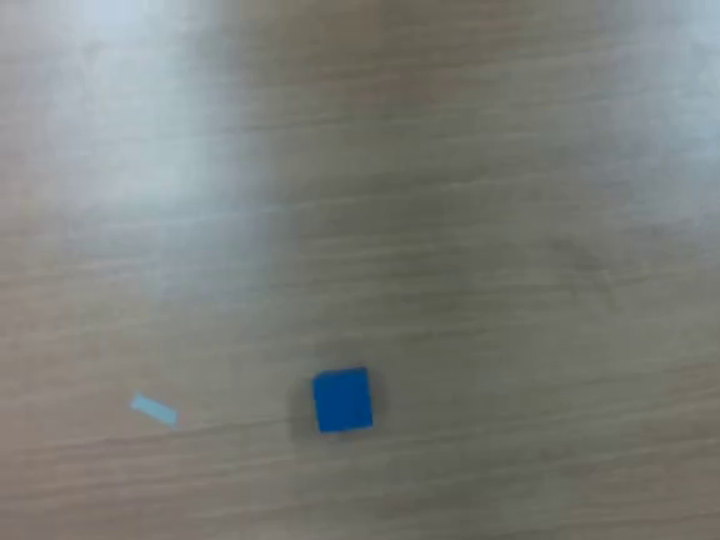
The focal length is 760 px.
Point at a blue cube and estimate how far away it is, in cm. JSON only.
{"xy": [343, 399], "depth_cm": 35.7}
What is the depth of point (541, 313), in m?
0.38
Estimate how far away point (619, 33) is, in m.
0.38
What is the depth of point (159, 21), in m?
0.37
